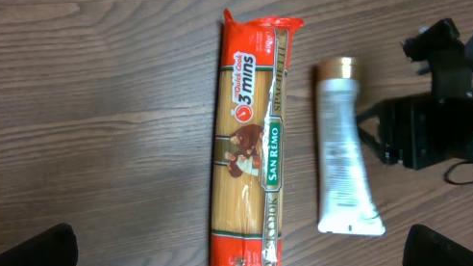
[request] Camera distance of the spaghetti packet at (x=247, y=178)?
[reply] 33.4 cm.
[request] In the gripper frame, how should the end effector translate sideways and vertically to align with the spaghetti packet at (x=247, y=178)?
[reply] Right: 1.4 cm, down: 12.0 cm.
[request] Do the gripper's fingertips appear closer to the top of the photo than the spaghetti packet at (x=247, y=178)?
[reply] No.
